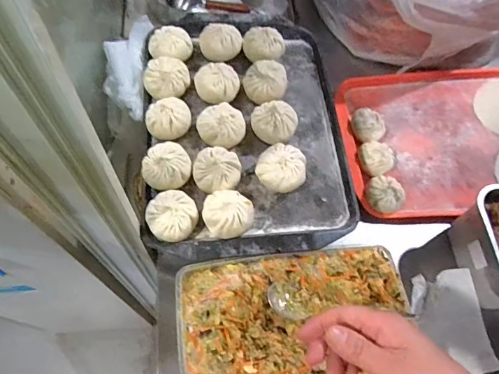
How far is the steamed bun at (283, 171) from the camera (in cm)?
56.1
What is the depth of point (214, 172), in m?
0.541
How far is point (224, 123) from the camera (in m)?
0.572
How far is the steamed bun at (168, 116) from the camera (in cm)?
59.4
